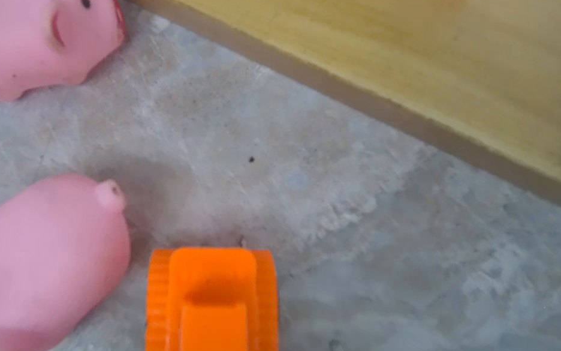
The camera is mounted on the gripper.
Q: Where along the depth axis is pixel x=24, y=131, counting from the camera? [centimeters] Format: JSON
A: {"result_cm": 10.3}
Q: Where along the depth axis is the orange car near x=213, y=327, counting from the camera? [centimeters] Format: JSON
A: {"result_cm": 7.2}
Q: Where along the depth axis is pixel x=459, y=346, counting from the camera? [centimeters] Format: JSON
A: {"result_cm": 11.3}
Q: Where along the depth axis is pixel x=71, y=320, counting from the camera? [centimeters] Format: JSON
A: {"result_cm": 8.2}
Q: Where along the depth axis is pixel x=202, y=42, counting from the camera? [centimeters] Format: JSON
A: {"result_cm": 11.6}
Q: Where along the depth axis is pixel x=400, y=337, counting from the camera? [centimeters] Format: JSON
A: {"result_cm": 11.0}
